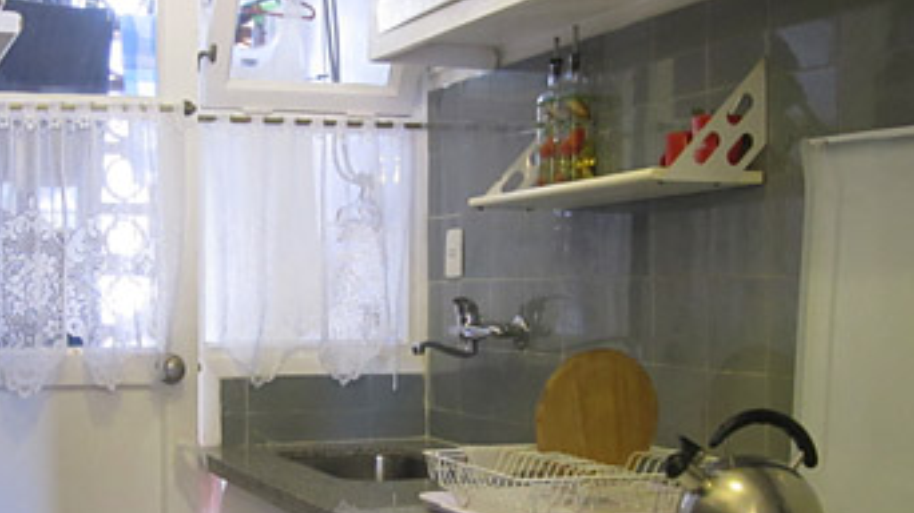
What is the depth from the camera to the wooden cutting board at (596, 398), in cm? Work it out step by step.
Edge pixels: (535, 407), (658, 407)
True span across the line of sight: about 23.4 cm
Span in pixels = 658 - 535 = 123 px
Focal length: about 1230 px
Depth = focal length * true span / span in pixels = 1230 * 23.4 / 123 = 234.0 cm
